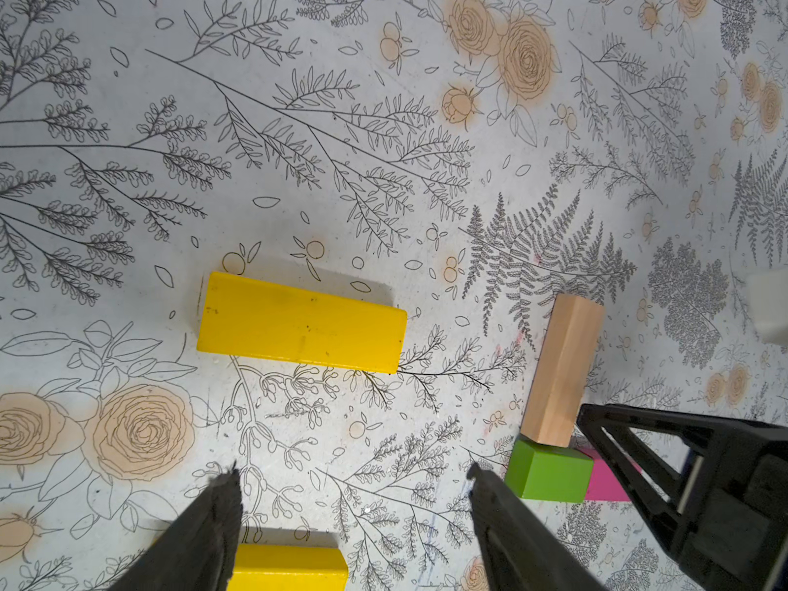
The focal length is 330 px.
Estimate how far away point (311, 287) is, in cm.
15.6
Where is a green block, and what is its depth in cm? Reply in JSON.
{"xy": [548, 473], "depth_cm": 20.7}
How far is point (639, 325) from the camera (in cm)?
25.0
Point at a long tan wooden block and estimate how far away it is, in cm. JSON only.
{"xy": [568, 349], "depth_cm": 20.4}
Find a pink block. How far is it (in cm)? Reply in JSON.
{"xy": [605, 489], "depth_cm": 23.3}
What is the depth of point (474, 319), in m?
0.192
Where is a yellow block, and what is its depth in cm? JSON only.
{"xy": [266, 321], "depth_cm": 13.5}
